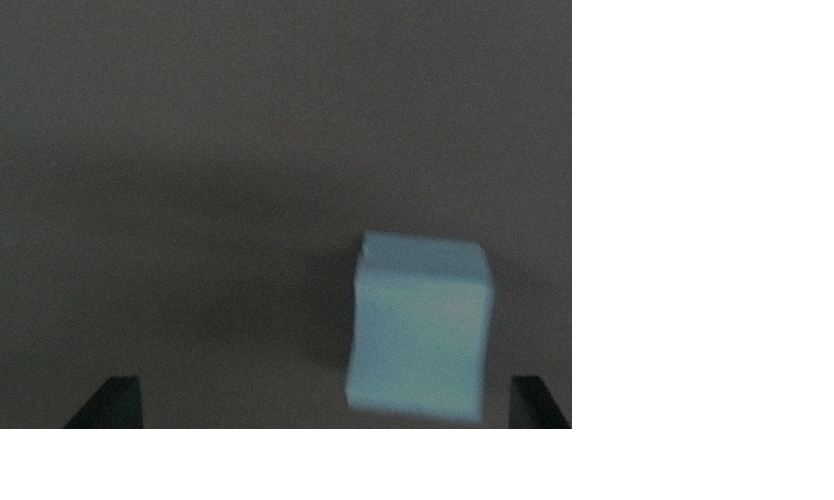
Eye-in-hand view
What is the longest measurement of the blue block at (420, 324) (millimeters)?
about 83 millimeters
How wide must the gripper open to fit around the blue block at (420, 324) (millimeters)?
about 55 millimeters
